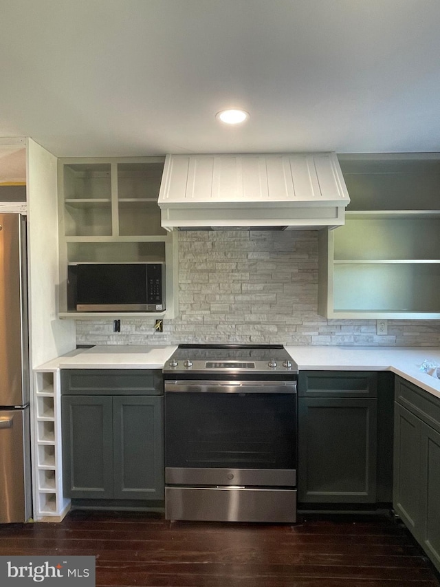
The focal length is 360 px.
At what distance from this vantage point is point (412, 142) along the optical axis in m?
2.24

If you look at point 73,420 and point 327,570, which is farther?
point 73,420

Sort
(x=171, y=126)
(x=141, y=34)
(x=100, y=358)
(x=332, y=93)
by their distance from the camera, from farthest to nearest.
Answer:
(x=100, y=358) → (x=171, y=126) → (x=332, y=93) → (x=141, y=34)

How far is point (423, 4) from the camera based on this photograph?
1.09m

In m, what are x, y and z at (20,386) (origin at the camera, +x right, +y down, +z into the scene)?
(-1.17, 0.55, 2.10)

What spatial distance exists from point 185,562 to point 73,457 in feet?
2.95

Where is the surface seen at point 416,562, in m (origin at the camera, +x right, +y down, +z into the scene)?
(1.00, 1.37, 1.82)

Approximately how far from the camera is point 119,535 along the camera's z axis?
2.03 meters

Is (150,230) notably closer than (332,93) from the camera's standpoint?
No

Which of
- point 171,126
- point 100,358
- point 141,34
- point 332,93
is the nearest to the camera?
point 141,34

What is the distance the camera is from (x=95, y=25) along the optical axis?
3.89 ft

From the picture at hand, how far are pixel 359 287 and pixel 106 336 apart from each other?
1.97 m

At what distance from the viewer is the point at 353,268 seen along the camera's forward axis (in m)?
2.72

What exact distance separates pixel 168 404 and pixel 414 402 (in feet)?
4.48

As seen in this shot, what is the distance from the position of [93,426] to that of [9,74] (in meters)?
1.87

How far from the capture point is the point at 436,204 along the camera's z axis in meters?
2.66

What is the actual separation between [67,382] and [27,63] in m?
1.66

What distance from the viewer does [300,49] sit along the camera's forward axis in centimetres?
130

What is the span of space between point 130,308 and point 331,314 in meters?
1.35

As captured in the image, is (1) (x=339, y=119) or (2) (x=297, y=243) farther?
(2) (x=297, y=243)

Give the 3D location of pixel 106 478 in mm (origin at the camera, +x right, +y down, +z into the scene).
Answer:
(-701, 1139, 2201)

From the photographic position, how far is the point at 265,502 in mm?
2125

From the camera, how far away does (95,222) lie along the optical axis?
107 inches
